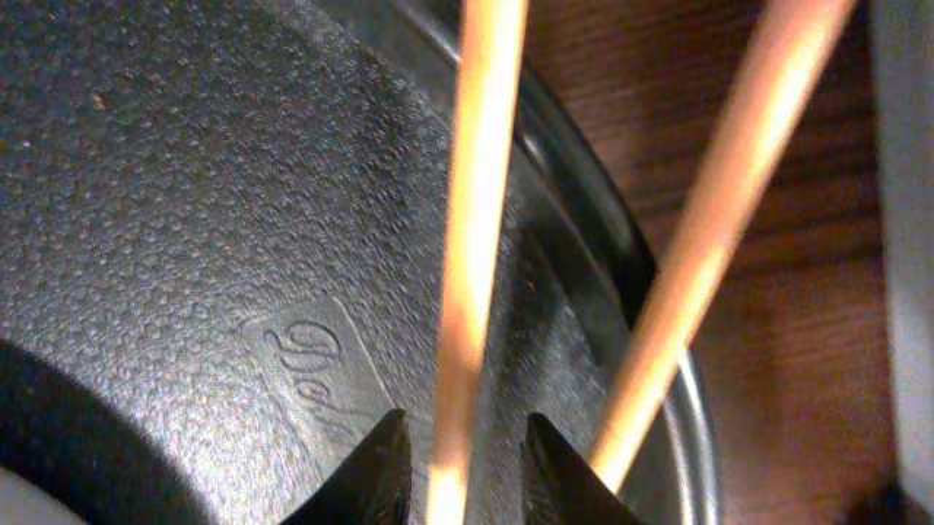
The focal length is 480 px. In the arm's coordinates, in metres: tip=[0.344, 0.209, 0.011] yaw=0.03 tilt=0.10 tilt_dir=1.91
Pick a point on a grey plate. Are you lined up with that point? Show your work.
Grey plate: pixel (225, 137)
Spot straight below the gripper: (462, 429)
Offset right in the picture ≈ -0.047 m
Offset up in the picture ≈ 0.056 m
Picture right, in the arm's axes = (cos(yaw), sin(yaw)) = (cos(0.03), sin(0.03)) = (1.000, 0.030)
Picture up, in the arm's axes = (-sin(yaw), cos(yaw)) = (-0.030, 1.000)
Move = offset right · picture right + offset up · picture up = -0.047 · (1.000, 0.030) + 0.056 · (-0.030, 1.000) = (-0.049, 0.055) m
Goal = tip + move = (0.344, 0.209) + (-0.049, 0.055) = (0.295, 0.264) m
Distance to move = √((-0.049)² + 0.055²) = 0.074 m
Lined up (within 0.02 m)? 0.074 ≥ 0.02, so no
